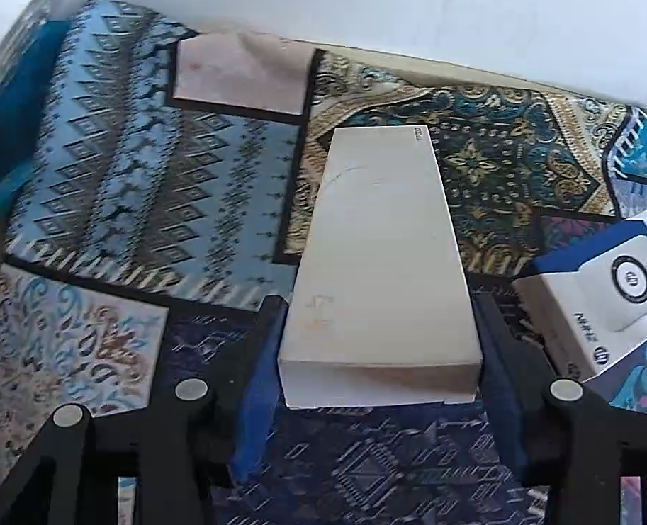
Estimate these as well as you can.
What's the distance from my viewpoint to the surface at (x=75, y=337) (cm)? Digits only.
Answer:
21.3
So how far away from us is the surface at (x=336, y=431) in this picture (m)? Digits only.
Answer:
0.201
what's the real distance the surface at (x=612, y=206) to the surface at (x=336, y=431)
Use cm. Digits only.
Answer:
24.9
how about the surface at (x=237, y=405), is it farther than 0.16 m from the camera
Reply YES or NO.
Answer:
NO.
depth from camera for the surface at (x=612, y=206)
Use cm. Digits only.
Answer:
27.1
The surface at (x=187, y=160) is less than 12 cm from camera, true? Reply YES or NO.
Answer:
NO.
